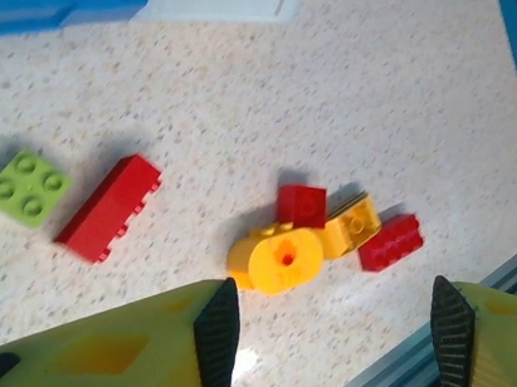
Which way, right or left, should the view swing so the shot moves off the green brick @ (x=27, y=187) and onto the yellow brick @ (x=354, y=221)? Answer: right
If the camera focused exactly on the long red brick @ (x=110, y=206), would the yellow brick @ (x=354, y=221) be blurred because it lies behind the focus or in front of the focus? Answer: behind the focus
Would the left-right distance between the long red brick @ (x=110, y=206) and the green brick @ (x=27, y=187) start shrinking if the long red brick @ (x=110, y=206) rolled toward the left of the picture? Answer: yes
After exchanging the two side halves of this picture, would the right half contain the yellow brick @ (x=354, y=221)? Answer: no
If columns are counted from the image's right edge, is the small red brick @ (x=301, y=204)'s column number minus the long red brick @ (x=110, y=206)'s negative or positive? Answer: negative
